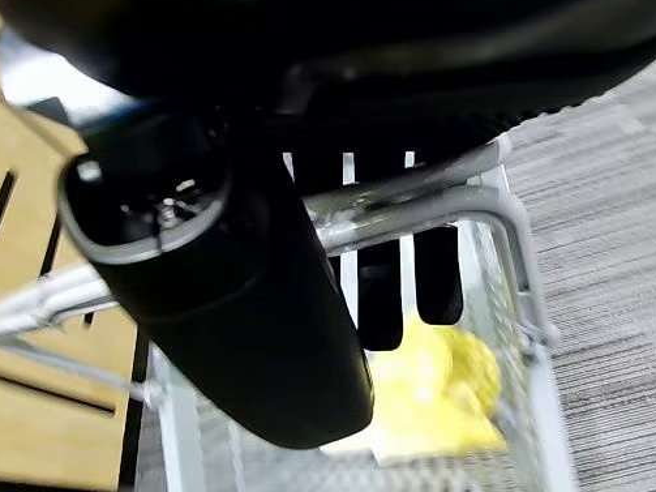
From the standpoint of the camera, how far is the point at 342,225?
4.03 inches

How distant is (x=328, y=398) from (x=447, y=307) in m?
0.062

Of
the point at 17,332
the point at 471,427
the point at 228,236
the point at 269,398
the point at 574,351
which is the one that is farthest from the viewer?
the point at 574,351

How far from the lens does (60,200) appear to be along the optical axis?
64mm

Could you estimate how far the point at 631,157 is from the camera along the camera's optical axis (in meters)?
0.751

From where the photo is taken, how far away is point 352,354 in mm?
85

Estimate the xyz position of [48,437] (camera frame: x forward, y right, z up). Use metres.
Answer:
(0.534, -0.378, -0.261)

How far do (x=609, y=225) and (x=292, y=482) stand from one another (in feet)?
2.238

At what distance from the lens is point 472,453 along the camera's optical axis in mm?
352

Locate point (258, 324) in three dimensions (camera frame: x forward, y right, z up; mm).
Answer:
(69, -12, -14)

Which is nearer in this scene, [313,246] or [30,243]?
[313,246]

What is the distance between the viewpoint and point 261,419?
8.5cm

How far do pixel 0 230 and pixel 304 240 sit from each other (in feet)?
2.326

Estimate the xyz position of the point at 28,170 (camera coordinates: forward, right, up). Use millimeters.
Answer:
(694, -500, 124)

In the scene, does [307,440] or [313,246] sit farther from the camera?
[307,440]

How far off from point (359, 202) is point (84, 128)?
0.201ft

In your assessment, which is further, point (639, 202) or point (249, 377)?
point (639, 202)

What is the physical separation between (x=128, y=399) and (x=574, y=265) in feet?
2.685

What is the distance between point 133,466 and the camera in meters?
0.654

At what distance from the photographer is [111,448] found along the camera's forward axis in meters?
0.626

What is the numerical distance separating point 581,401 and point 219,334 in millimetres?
638

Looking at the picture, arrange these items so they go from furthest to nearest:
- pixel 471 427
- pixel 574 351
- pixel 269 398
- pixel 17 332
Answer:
1. pixel 574 351
2. pixel 471 427
3. pixel 17 332
4. pixel 269 398

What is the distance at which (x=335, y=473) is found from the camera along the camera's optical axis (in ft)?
1.138
